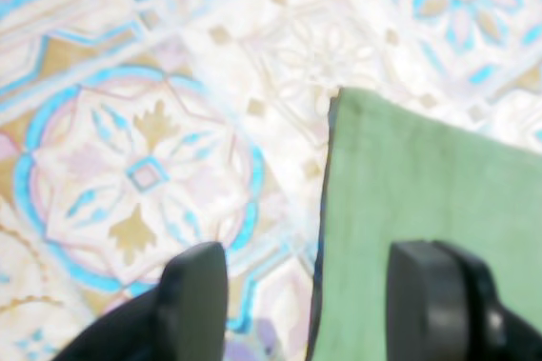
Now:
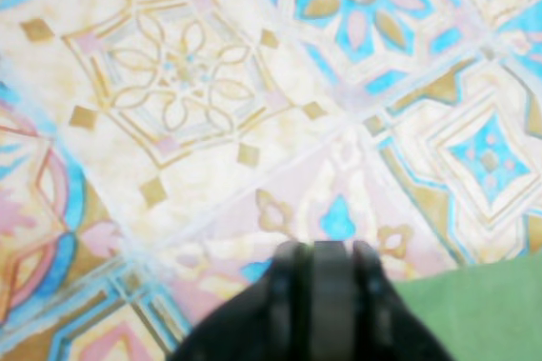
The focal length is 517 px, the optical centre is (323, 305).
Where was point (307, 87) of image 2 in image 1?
[422, 80]
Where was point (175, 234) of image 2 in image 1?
[327, 203]
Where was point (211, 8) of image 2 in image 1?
[347, 11]
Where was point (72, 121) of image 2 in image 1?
[249, 111]
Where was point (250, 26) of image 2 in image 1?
[377, 26]
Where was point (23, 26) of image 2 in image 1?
[210, 32]
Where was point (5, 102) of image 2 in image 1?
[201, 96]
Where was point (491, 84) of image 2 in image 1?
out of view
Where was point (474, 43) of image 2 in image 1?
out of view
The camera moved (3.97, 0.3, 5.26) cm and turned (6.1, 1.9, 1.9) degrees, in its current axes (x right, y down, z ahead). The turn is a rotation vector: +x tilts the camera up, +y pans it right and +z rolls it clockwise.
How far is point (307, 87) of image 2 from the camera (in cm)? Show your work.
In image 1: (422, 80)
Lens distortion: small
Corrected for the turn = (422, 80) rotated by (-6.1, -1.9, -1.9) degrees = (395, 141)
Disparity in x = 395 - 307 = 88 px
Pixels from centre = 395 - 323 = 72 px
Depth = (focal length * move right - pixels from centre * move ahead) / disparity = (517 * 3.97 - 72 * 5.26) / 88 = (2052.49 - 378.72) / 88 = 1673.77 / 88 = 19.0 cm
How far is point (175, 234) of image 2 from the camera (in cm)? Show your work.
In image 1: (327, 203)
Lens distortion: small
Corrected for the turn = (327, 203) rotated by (-6.1, -1.9, -1.9) degrees = (307, 259)
Disparity in x = 307 - 175 = 132 px
Pixels from centre = 307 - 323 = -16 px
Depth = (focal length * move right - pixels from centre * move ahead) / disparity = (517 * 3.97 - (-16) * 5.26) / 132 = (2052.49 - (-84.16)) / 132 = 2136.65 / 132 = 16.2 cm
